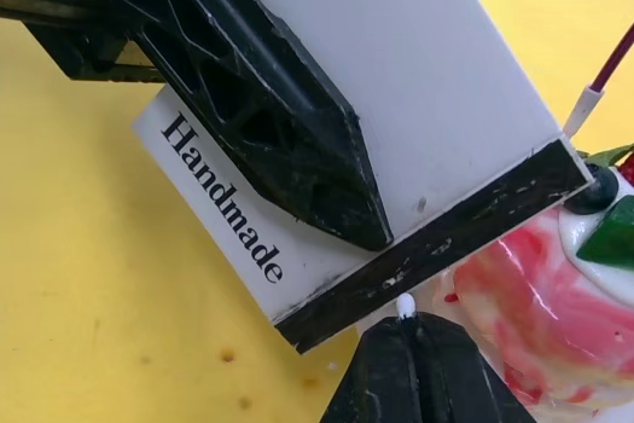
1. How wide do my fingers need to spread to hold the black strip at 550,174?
1.0 centimeters
